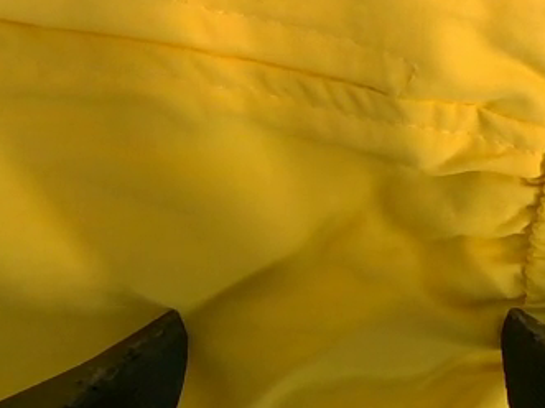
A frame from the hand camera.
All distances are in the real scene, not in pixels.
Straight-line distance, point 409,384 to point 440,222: 4.0cm.
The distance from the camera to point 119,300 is 13.9cm.
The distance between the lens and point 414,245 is 14.9cm.
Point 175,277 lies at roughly 13.8cm from the camera.
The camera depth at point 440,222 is 14.7cm.
